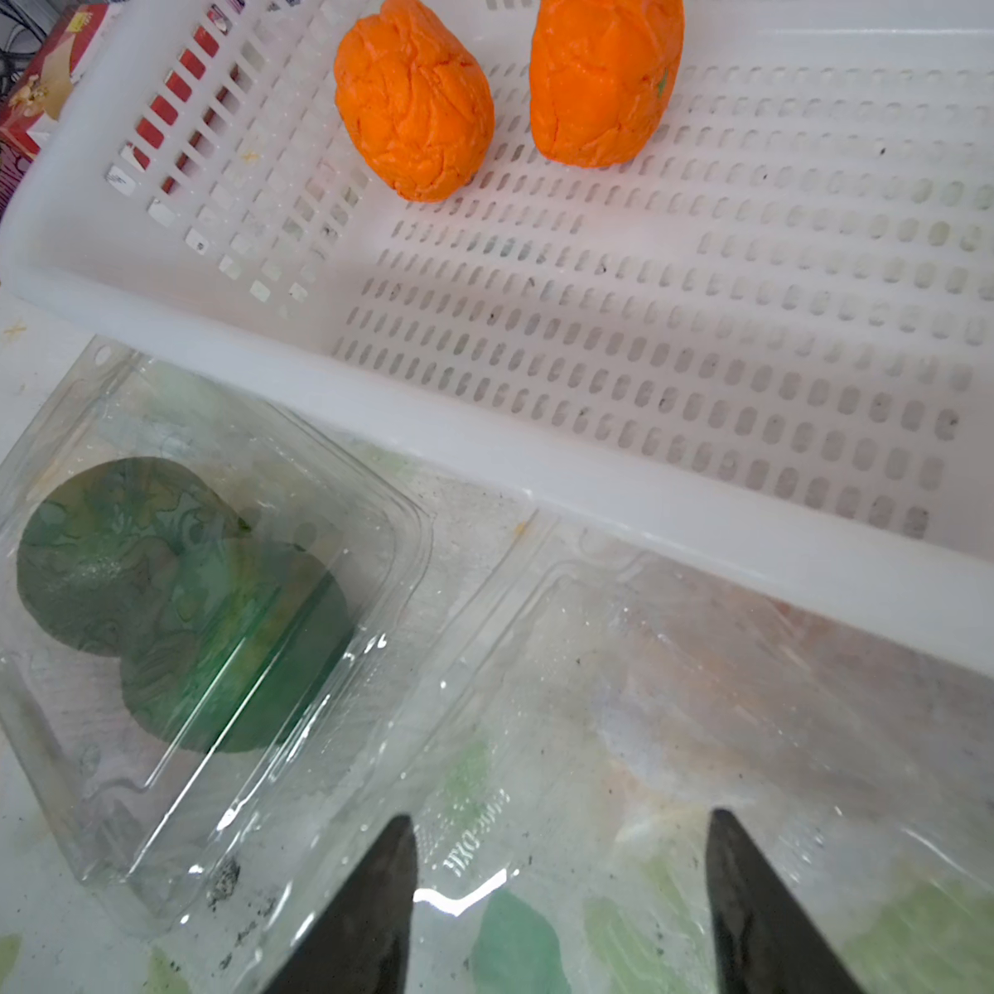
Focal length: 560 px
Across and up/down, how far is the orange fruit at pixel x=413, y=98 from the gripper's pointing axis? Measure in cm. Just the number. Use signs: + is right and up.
(-6.1, +12.9)

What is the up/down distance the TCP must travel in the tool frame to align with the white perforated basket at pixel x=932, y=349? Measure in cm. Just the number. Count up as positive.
+5.2

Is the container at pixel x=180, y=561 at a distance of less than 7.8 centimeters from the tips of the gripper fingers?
Nope

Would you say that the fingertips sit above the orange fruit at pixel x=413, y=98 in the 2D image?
Nope

